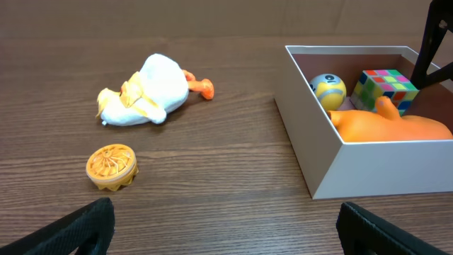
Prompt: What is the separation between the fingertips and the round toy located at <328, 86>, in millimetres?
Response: Distance is 292 mm.

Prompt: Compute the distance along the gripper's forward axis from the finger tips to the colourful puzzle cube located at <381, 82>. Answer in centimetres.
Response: I'd say 25.7 cm.

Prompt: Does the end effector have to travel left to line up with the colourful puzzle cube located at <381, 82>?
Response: no

